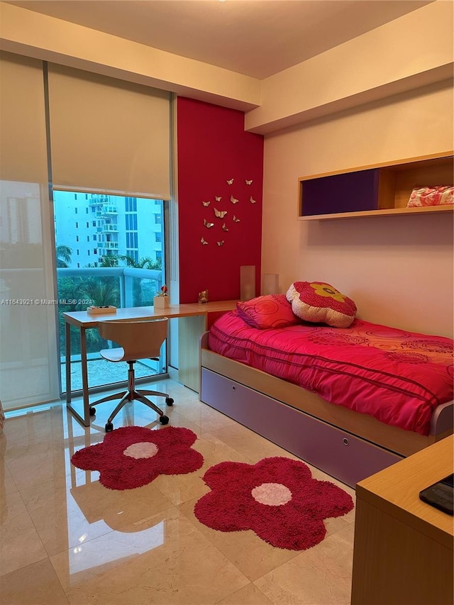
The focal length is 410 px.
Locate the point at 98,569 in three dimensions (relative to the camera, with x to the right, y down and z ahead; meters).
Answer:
(-0.54, 1.13, 1.75)

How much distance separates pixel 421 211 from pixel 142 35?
248 cm

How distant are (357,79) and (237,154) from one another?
1435 mm

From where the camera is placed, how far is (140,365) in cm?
427

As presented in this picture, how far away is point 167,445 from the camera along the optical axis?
9.18 ft

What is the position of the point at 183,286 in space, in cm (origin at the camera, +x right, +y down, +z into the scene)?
(-43, -15, 407)

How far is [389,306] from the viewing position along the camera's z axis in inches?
134

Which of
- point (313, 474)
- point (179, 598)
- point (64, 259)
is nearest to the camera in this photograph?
point (179, 598)

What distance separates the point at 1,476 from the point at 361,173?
324cm

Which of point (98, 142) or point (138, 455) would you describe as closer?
point (138, 455)

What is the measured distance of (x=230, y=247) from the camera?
14.3 feet

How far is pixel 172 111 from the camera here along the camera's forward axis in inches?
153

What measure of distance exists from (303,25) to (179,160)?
60.0 inches

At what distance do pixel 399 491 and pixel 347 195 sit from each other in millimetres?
2860

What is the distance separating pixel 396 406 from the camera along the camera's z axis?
2.08 metres

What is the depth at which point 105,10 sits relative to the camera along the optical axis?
285 centimetres

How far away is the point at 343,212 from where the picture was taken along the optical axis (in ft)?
11.2

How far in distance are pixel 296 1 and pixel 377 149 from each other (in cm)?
126

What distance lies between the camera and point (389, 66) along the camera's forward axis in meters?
2.96

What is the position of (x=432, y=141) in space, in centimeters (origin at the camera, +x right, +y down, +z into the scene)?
(150, -117, 302)

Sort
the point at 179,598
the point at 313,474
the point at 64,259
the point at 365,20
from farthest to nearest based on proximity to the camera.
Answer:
the point at 64,259, the point at 365,20, the point at 313,474, the point at 179,598

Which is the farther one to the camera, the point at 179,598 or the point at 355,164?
the point at 355,164

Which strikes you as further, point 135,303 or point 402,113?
point 135,303
